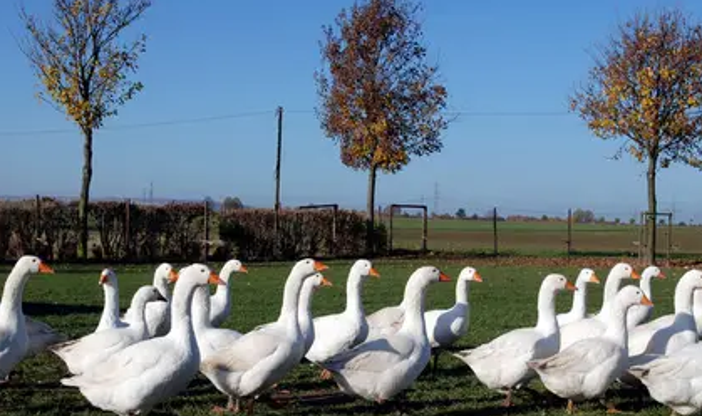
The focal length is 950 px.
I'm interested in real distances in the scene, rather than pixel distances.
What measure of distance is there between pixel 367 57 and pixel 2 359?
29745 mm

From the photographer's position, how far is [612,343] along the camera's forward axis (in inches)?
352

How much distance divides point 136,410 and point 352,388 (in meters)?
2.08

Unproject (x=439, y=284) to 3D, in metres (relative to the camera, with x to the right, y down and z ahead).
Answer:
(2.22, 1.91, 23.62)

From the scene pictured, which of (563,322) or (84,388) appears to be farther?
(563,322)

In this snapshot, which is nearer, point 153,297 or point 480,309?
point 153,297

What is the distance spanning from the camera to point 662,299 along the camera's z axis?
749 inches

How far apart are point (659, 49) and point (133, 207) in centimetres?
1760

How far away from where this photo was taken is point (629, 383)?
32.4 ft

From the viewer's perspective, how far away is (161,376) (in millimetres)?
7494

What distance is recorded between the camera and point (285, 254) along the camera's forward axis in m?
33.7

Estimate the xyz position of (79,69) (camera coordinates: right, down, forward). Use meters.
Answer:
(-8.49, -4.32, 29.71)

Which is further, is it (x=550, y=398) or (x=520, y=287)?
(x=520, y=287)

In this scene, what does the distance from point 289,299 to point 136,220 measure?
22.6m

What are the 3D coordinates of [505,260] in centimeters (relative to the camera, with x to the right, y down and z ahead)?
(544, 187, 3331)

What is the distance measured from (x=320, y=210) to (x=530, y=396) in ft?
85.1

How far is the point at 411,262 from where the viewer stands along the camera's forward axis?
32183 millimetres

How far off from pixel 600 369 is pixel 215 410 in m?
3.58

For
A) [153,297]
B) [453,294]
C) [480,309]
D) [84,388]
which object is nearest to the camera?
[84,388]

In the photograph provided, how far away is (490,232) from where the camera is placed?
66.6 m

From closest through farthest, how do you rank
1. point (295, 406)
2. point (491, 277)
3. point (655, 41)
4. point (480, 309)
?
1. point (295, 406)
2. point (480, 309)
3. point (491, 277)
4. point (655, 41)

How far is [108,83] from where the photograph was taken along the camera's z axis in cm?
2977

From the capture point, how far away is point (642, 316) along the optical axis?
12.2m
